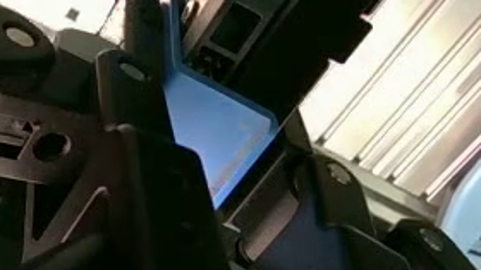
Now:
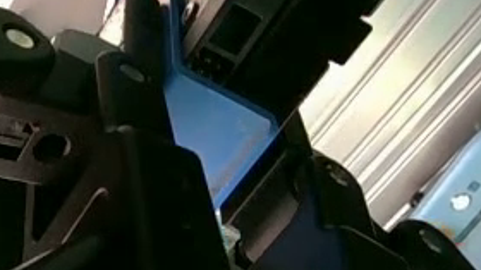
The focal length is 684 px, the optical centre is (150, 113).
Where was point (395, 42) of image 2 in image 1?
out of view
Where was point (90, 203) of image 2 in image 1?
on the gripper
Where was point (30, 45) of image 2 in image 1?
on the gripper
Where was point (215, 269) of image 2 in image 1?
on the gripper
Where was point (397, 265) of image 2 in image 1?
on the gripper
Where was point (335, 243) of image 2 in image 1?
on the gripper
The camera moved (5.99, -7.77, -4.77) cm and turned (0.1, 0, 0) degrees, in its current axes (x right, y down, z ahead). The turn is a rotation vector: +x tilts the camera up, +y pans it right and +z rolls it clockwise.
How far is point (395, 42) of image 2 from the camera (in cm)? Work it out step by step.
In image 1: out of view, so can't triangulate
Depth by eye ~ 53.2 cm
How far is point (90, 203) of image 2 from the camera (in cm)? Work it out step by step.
In image 1: it moves with the camera, so can't triangulate
Depth by eye ~ 10.0 cm
